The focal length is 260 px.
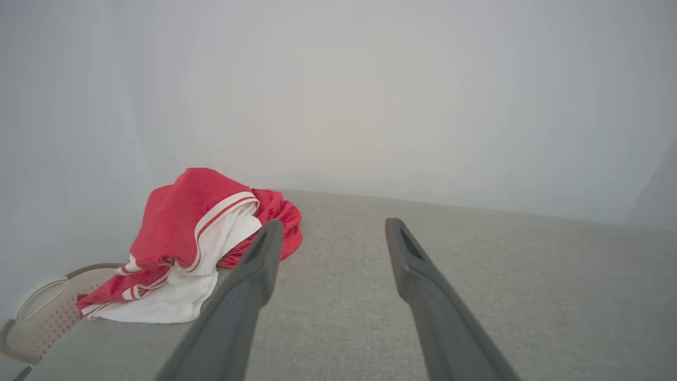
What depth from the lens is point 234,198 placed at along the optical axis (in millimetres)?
329

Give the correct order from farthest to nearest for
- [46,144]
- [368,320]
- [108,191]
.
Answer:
[108,191] > [46,144] > [368,320]

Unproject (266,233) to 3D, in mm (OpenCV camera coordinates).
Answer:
(-24, 18, 90)

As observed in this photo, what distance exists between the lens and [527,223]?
0.402 metres

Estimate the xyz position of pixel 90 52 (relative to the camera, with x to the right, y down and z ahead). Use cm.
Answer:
(-54.2, -28.5, 54.4)

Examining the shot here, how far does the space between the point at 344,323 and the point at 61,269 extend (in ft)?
2.249

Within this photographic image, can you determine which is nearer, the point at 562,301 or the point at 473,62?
the point at 562,301

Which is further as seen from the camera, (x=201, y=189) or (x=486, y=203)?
(x=486, y=203)

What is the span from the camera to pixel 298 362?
22.5 centimetres

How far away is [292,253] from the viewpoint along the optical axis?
34.6cm

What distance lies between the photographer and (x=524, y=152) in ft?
2.005

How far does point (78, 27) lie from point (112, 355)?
654 millimetres

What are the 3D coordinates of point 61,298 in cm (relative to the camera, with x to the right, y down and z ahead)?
(-60.3, 25.6, 53.4)

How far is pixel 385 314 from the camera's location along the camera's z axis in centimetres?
26.4

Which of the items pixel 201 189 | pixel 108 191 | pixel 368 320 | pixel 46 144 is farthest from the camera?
pixel 108 191

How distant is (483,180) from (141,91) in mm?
895

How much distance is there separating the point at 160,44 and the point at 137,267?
576 millimetres

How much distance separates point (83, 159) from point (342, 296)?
0.670 metres

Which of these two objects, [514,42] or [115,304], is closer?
[115,304]

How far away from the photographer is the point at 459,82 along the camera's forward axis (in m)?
0.560

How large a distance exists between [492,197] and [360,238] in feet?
1.550

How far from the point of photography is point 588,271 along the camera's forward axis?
1.008 feet

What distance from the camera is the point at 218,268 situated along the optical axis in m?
0.322
